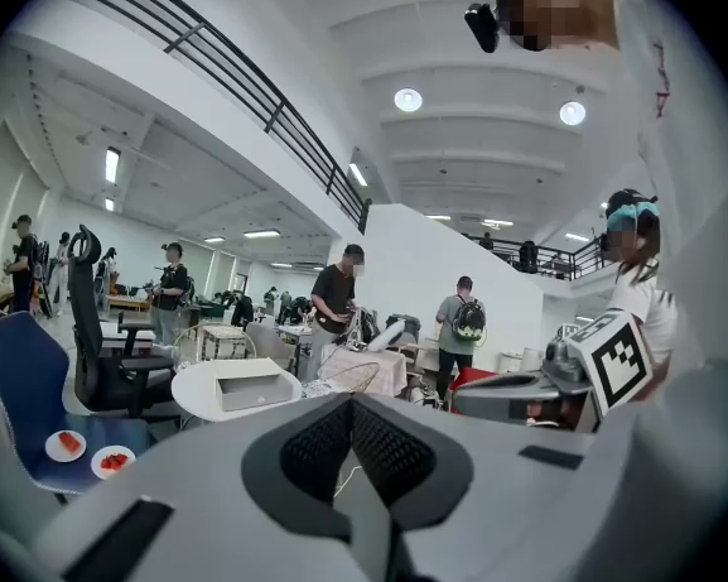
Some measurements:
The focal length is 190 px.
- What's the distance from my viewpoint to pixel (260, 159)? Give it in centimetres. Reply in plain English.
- Looking through the camera, pixel (260, 159) is about 173 centimetres away.
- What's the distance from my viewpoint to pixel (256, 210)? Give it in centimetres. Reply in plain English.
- Looking through the camera, pixel (256, 210) is about 334 centimetres away.
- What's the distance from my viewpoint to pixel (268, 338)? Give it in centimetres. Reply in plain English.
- Looking through the camera, pixel (268, 338) is about 133 centimetres away.
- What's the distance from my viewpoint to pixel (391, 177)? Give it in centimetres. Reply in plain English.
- Looking through the camera, pixel (391, 177) is about 599 centimetres away.
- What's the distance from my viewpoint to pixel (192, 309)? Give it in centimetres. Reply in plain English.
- Looking through the camera, pixel (192, 309) is about 311 centimetres away.
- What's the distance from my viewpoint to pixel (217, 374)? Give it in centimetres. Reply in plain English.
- Looking through the camera, pixel (217, 374) is about 48 centimetres away.
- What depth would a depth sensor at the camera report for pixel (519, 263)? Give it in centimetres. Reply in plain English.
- Pixel (519, 263) sits 500 centimetres from the camera.
